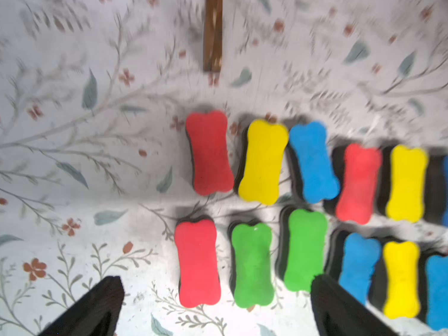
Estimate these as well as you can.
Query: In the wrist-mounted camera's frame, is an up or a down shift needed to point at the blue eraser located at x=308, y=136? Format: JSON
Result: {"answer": "up"}
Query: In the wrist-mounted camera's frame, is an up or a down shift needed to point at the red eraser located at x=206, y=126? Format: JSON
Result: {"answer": "up"}
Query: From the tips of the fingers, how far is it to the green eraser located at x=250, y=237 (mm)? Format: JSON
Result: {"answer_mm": 94}
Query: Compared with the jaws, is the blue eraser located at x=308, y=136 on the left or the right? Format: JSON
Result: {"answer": "right"}
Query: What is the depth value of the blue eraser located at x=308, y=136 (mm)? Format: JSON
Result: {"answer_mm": 188}
